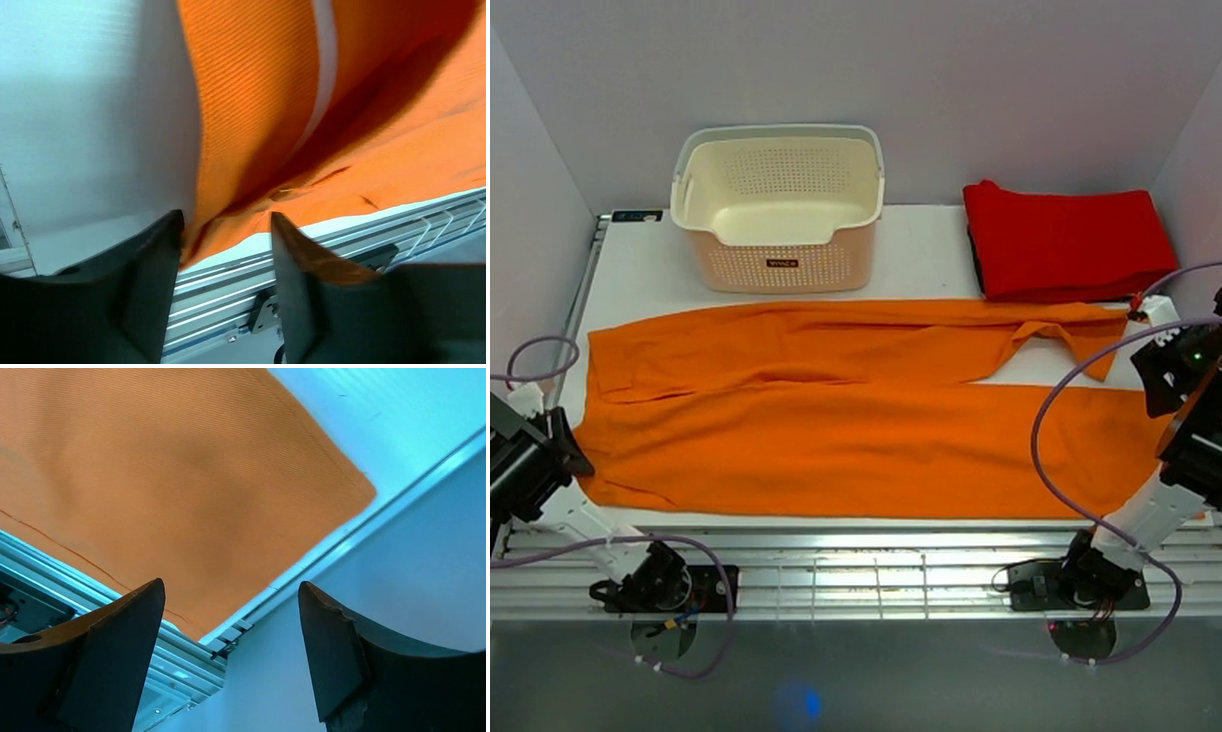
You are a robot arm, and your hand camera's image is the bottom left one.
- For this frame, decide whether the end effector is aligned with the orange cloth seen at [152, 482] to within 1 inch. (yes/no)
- No
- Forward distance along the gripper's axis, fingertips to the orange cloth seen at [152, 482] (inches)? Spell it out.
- Four inches
